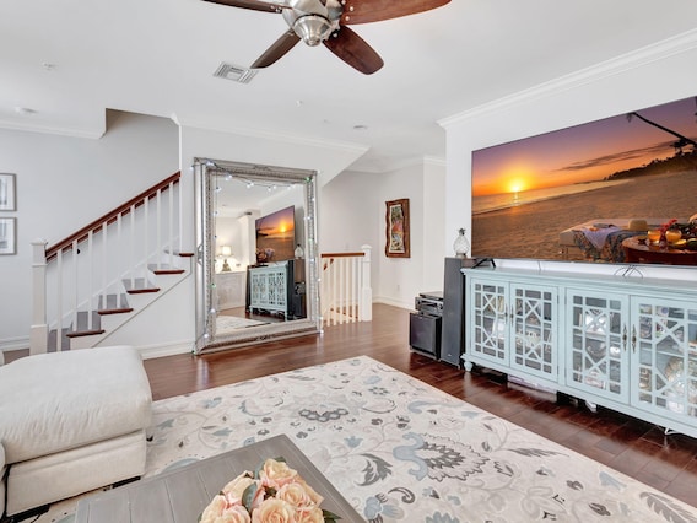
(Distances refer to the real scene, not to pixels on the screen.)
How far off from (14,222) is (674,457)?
6.50 metres

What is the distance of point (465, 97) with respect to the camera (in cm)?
360

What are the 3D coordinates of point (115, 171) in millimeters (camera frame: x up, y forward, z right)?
(1211, 4666, -3128)

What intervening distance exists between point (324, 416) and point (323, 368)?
3.27ft

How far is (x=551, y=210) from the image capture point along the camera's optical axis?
10.7 ft

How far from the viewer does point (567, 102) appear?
323cm

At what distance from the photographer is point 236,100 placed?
361 cm

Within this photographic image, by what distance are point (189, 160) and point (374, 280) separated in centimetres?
441

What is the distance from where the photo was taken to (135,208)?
166 inches

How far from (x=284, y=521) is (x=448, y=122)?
4.25m

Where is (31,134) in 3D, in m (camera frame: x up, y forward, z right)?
(1.55, 4.19, -3.87)

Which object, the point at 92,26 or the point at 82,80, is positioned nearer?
the point at 92,26

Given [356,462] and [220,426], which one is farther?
[220,426]

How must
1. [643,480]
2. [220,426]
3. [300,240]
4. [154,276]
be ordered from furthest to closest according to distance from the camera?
[300,240] > [154,276] > [220,426] > [643,480]

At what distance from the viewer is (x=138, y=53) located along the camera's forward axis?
2659 mm

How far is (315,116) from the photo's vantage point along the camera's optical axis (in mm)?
4085

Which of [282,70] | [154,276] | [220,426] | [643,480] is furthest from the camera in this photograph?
[154,276]

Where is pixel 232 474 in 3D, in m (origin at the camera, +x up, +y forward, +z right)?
(-0.79, 1.32, -0.44)

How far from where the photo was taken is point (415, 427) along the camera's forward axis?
2481 millimetres

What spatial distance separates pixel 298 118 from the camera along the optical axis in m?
4.15

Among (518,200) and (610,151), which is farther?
(518,200)

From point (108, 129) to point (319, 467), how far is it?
194 inches

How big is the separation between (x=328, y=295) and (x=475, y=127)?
10.6 ft
